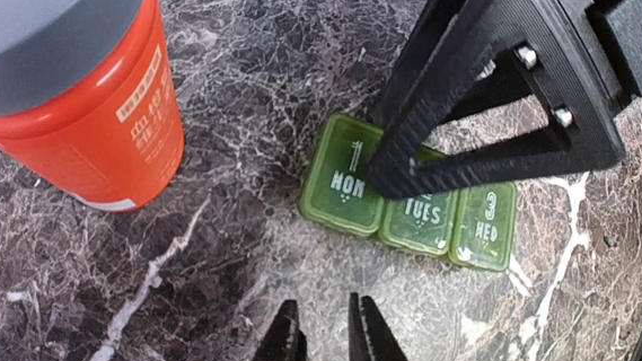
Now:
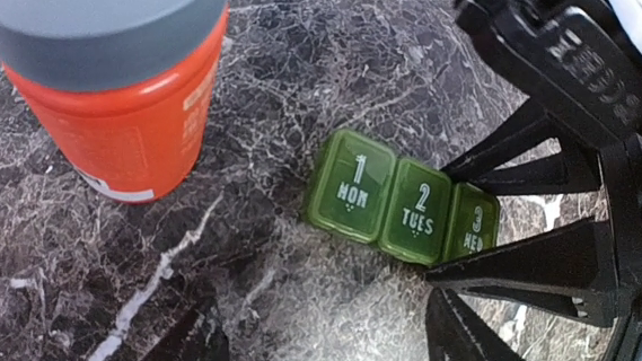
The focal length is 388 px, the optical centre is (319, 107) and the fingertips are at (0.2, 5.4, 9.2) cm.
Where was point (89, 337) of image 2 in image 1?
[83, 348]
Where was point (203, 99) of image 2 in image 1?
[150, 105]
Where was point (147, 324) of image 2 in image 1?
[138, 333]
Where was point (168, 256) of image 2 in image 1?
[156, 264]
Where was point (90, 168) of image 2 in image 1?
[57, 183]
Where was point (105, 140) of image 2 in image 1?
[45, 159]
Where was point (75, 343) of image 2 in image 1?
[69, 354]
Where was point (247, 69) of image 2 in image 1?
[233, 63]
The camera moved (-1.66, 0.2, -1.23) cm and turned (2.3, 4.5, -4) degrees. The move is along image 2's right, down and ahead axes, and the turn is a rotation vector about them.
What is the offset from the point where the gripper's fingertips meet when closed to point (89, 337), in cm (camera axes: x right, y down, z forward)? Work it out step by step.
Same point in image 1: (83, 348)
Lens distortion: too large to triangulate
Depth by eye ≈ 10.4 cm
Right of the camera ≈ -8.2 cm
Down from the camera ≈ 8.2 cm
Offset = (right, down, depth) - fingertips = (-8.2, 8.2, 10.4) - (0.2, 5.4, 9.2) = (-8.4, 2.8, 1.2) cm
Would closing now pinch that exact spot? no
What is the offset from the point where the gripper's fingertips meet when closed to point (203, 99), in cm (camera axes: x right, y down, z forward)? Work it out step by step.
Same point in image 1: (150, 105)
Lens distortion: too large to triangulate
Depth by eye ≈ 9.1 cm
Right of the camera = (x - centre x) · depth / focal length = (203 - 319) · 9.1 / 388 = -2.7 cm
Down from the camera = (y - centre y) · depth / focal length = (99 - 107) · 9.1 / 388 = -0.2 cm
Offset = (right, down, depth) - fingertips = (-2.7, -0.2, 9.1) - (0.2, 5.4, 9.2) = (-2.9, -5.6, -0.1) cm
Would closing now pinch that exact spot? no
